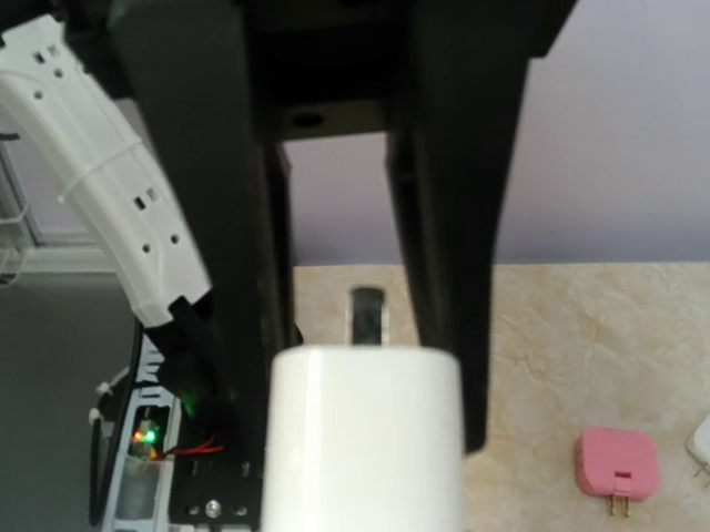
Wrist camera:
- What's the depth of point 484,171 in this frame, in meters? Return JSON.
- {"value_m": 0.083}
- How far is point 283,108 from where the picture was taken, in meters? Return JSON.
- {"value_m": 0.116}
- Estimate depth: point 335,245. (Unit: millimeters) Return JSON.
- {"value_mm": 630}
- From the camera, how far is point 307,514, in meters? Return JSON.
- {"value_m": 0.064}
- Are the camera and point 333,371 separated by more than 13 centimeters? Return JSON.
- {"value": false}
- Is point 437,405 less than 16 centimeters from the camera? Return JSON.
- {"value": true}
